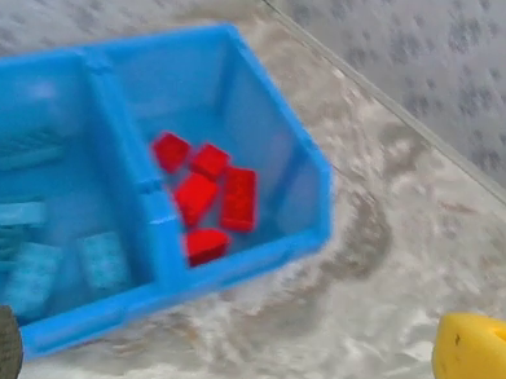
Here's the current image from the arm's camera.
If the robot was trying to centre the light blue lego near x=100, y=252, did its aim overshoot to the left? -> No.
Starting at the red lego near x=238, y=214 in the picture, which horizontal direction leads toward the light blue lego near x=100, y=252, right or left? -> Left.
